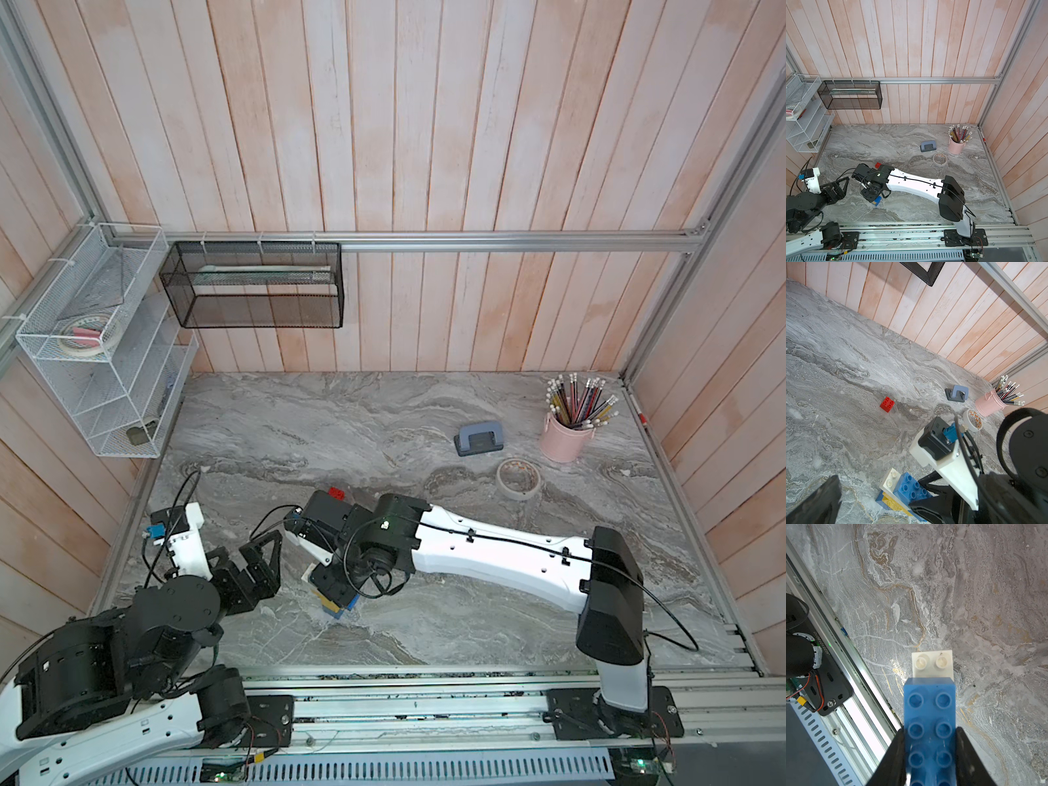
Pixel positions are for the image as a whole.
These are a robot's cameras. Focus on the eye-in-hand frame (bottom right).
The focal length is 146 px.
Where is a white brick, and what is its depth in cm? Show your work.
Position in the image: (932, 664)
Endpoints: (912, 667), (952, 665)
Apparent size = √((952 - 912)² + (667 - 665)²) = 40 px
Actual size ≈ 3.1 cm
Distance = focal length · actual size / apparent size = 146 · 3.1 / 40 = 11.3 cm
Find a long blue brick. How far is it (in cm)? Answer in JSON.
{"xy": [929, 698], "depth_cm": 8.5}
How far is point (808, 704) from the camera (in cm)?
24.9
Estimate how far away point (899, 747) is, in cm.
7.6
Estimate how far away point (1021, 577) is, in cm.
20.6
